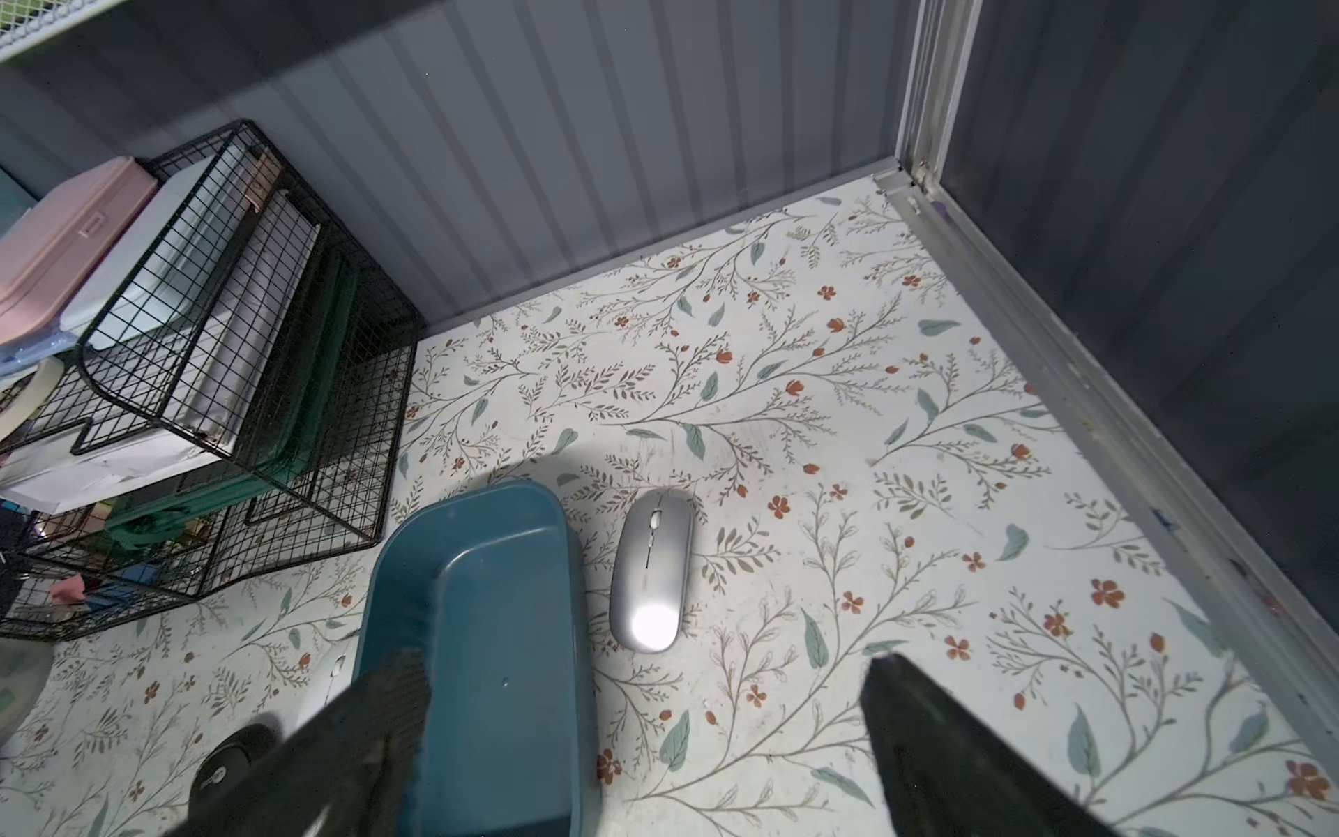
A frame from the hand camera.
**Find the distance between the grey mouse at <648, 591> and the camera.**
35.0cm

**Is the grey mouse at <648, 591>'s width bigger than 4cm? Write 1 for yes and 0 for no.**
1

